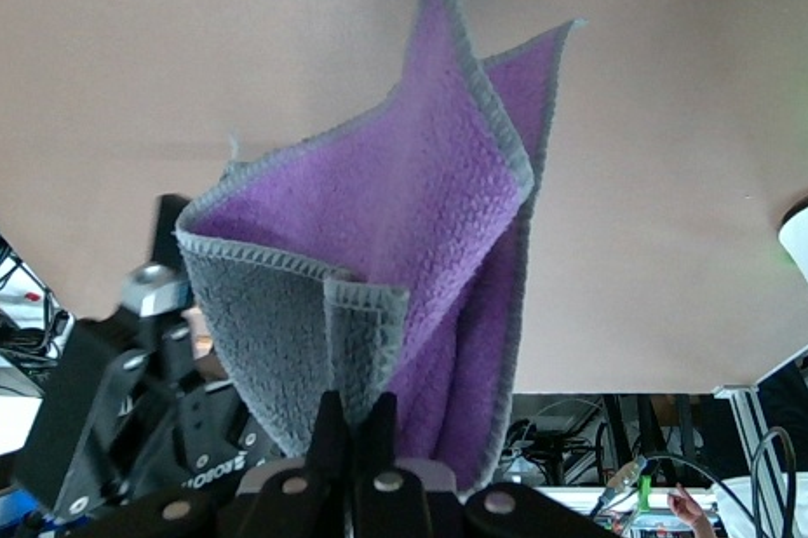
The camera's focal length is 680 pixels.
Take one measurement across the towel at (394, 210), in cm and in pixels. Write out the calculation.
Real span ≈ 8.4 cm
Opposite edges: (220, 181), (526, 233)
Apparent span = √((526 − 220)² + (233 − 181)²) = 310 px
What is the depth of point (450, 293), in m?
0.158
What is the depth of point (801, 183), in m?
0.743
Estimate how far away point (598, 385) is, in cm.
128.1
